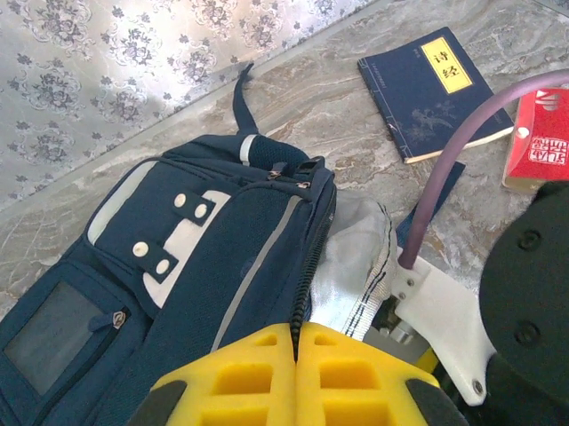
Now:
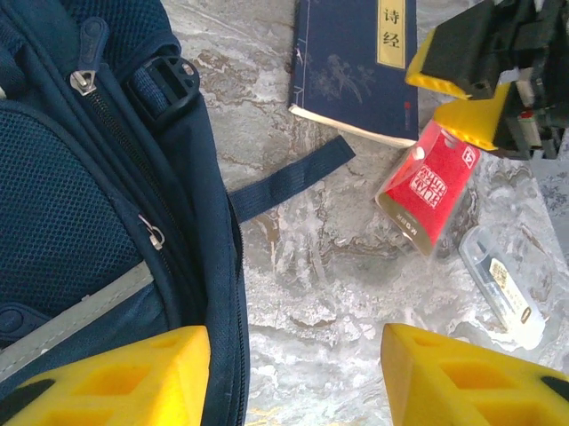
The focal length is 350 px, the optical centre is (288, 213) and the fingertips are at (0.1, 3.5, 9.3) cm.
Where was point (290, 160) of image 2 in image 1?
[423, 193]
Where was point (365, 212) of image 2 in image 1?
[501, 198]
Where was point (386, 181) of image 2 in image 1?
[505, 167]
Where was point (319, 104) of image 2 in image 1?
[423, 147]
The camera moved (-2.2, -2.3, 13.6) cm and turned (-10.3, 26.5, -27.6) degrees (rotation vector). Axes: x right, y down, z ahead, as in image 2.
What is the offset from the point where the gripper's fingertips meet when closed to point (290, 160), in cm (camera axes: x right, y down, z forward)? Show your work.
In image 1: (423, 193)
Lens distortion: small, but the point shifts too little to triangulate reliably
Depth ≈ 28.7 cm
Right of the camera = (x - centre x) · depth / focal length = (290 - 288) · 28.7 / 350 = 0.2 cm
Down from the camera = (y - centre y) · depth / focal length = (160 - 213) · 28.7 / 350 = -4.3 cm
From the fingertips = (right, down, depth) - fingertips = (0.2, -4.3, 28.7) - (0.1, 3.5, 9.3) = (0.1, -7.8, 19.4) cm
Is that point where the fingertips would close? no
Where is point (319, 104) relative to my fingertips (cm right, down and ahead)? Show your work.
In image 1: (423, 147)
Lens distortion: small, but the point shifts too little to triangulate reliably
Depth ≈ 30.1 cm
Right of the camera = (x - centre x) · depth / focal length = (319 - 288) · 30.1 / 350 = 2.7 cm
Down from the camera = (y - centre y) · depth / focal length = (104 - 213) · 30.1 / 350 = -9.4 cm
From the fingertips = (right, down, depth) - fingertips = (2.7, -9.4, 30.1) - (0.1, 3.5, 9.3) = (2.6, -12.9, 20.8) cm
Is that point where the fingertips would close? no
